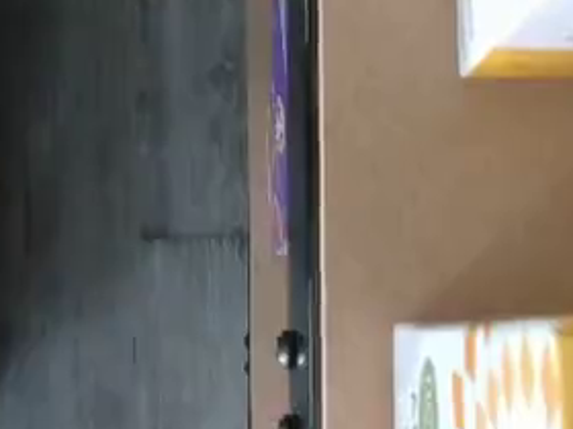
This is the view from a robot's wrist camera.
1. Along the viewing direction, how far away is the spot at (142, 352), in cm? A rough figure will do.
96 centimeters.
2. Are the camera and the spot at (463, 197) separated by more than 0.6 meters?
No.
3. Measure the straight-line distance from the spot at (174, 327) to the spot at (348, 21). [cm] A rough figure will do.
72 centimeters.
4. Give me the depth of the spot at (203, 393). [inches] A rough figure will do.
38 inches.
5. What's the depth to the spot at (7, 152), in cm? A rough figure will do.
97 centimeters.
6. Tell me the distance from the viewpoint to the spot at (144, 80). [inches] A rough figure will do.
39 inches.
